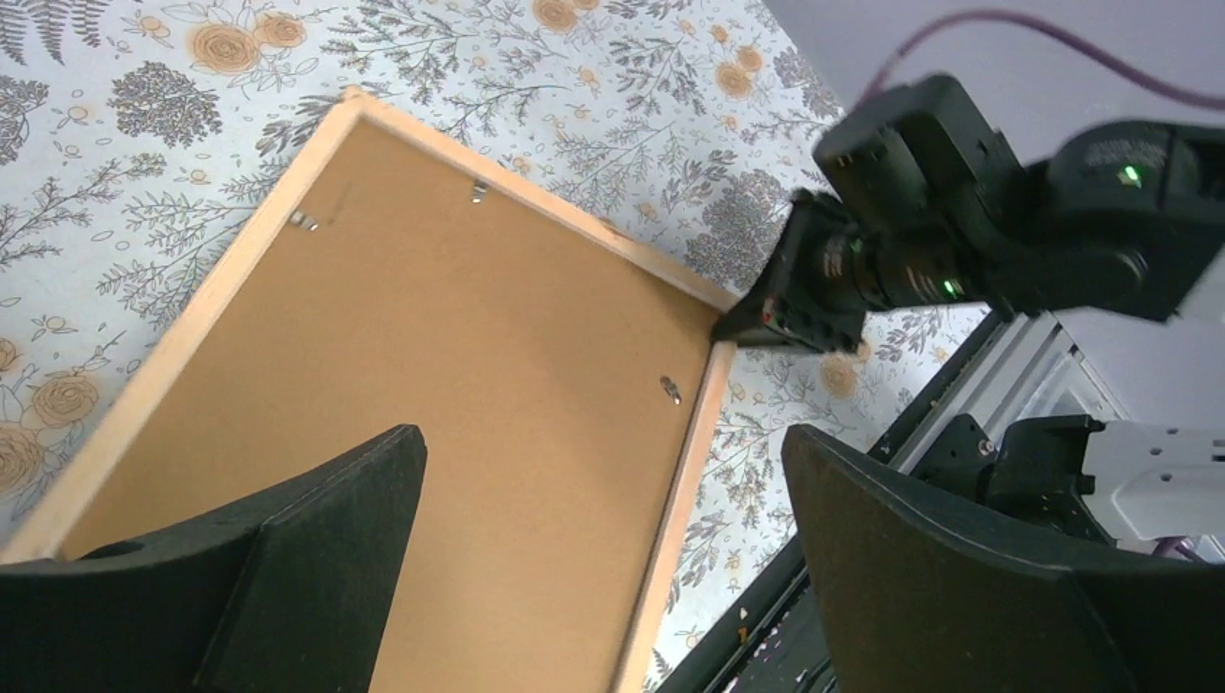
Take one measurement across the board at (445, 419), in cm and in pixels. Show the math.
Actual size ≈ 34.9 cm
Edge pixels: (175, 324), (691, 506)
Apparent size = √((691 - 175)² + (506 - 324)²) = 547 px
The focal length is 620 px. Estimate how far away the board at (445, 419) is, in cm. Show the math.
Distance from the camera = focal length · actual size / apparent size = 620 · 34.9 / 547 = 39.6 cm
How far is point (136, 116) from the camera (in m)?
0.385
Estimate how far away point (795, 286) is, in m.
0.400
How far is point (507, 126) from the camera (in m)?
0.488
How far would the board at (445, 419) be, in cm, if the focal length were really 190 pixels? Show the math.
Distance from the camera = focal length · actual size / apparent size = 190 · 34.9 / 547 = 12.1 cm
